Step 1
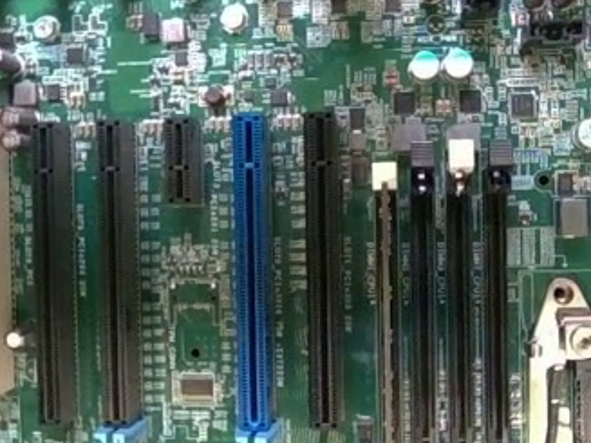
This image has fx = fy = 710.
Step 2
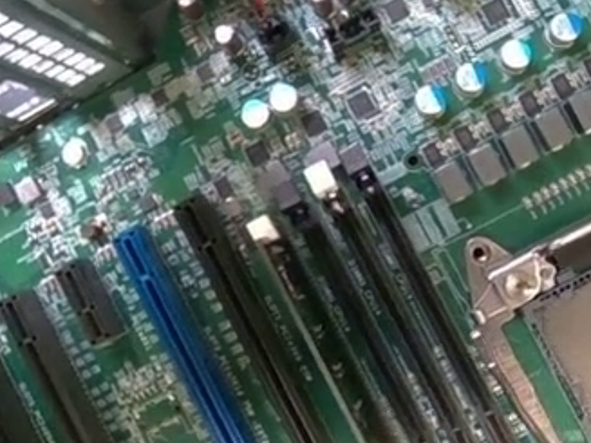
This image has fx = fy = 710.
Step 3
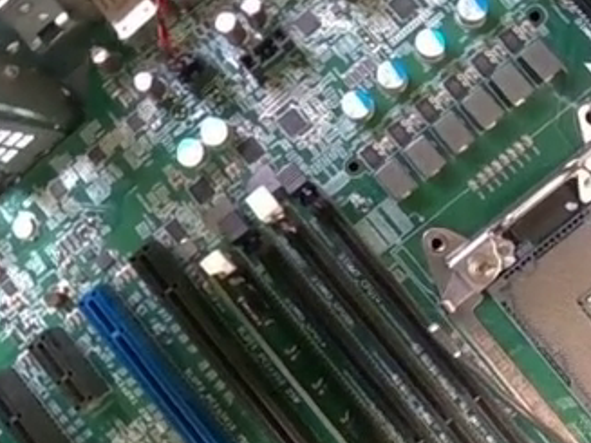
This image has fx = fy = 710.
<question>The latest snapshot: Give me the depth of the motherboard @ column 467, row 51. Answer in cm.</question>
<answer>about 20.2 cm</answer>
